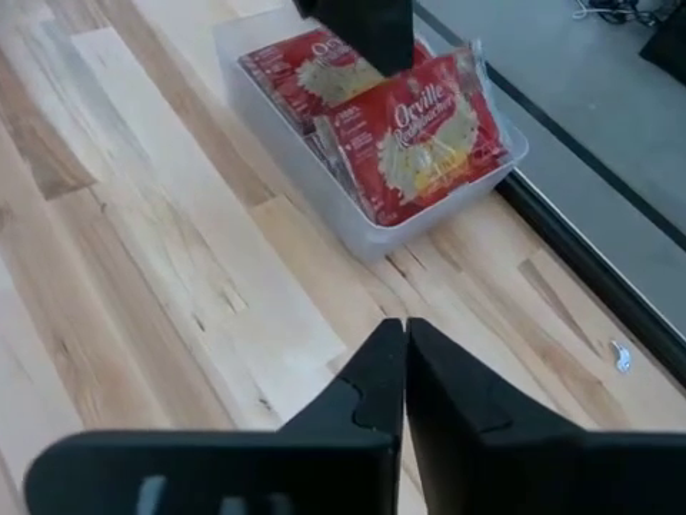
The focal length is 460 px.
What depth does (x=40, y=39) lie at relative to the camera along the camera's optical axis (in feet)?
1.57

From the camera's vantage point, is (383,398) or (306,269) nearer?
(383,398)

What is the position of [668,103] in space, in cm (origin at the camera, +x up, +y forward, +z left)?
(74.2, 217.1, -157.2)

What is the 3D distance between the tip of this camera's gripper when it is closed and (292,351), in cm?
25.1

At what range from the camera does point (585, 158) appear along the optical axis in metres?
1.89

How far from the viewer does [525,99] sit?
2042 mm

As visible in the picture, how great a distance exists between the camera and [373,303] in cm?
38.1

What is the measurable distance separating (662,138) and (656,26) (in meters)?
0.87

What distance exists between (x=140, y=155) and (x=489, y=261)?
0.33 metres

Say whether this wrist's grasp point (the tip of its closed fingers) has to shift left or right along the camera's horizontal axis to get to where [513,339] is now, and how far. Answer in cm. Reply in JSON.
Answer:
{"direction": "right", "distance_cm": 13.2}

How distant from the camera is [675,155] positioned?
1.98 metres

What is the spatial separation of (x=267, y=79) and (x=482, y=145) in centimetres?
20.3

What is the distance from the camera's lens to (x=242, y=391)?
0.33 m

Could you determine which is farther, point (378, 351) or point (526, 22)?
point (526, 22)

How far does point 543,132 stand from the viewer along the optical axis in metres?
1.95

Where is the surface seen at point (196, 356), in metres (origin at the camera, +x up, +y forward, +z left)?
(-0.072, 0.335, 0.105)

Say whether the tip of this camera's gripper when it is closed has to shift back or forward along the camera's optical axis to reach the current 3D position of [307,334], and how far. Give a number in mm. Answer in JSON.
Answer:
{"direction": "forward", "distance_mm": 249}

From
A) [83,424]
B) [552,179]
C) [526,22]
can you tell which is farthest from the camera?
[526,22]

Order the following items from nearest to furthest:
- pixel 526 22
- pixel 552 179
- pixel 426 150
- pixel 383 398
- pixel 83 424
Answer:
pixel 383 398
pixel 83 424
pixel 426 150
pixel 552 179
pixel 526 22

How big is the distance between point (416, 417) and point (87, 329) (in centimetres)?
31.2

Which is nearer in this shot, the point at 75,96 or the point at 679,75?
the point at 75,96

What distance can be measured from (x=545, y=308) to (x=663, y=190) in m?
1.87

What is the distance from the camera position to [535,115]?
2.01m

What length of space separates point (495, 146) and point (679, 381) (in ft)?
0.87

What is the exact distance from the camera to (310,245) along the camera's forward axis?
1.316 ft

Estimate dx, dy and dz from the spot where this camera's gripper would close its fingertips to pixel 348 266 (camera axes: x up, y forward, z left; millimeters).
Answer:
(11, 287, 9)

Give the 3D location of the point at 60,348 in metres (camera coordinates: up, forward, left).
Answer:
(-0.063, 0.322, 0.194)
